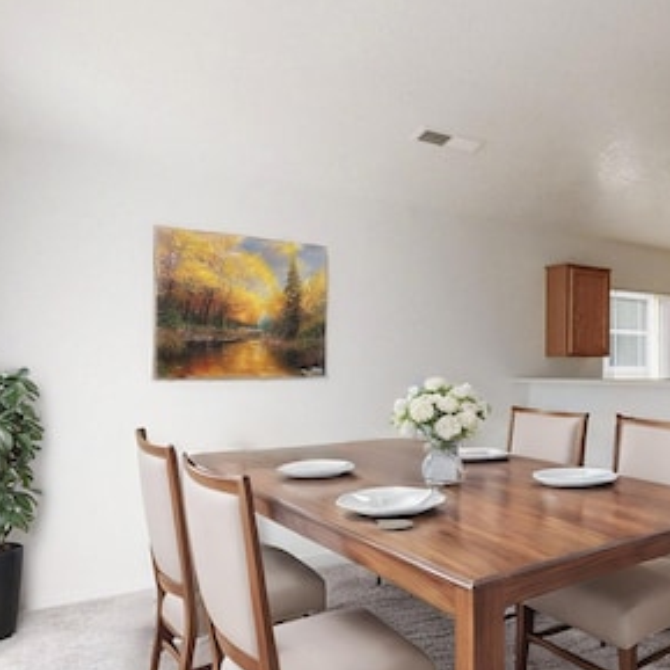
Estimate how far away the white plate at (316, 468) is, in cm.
275.0
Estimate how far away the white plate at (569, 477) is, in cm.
260.7
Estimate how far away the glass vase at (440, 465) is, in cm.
260.2
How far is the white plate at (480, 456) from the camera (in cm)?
316.6
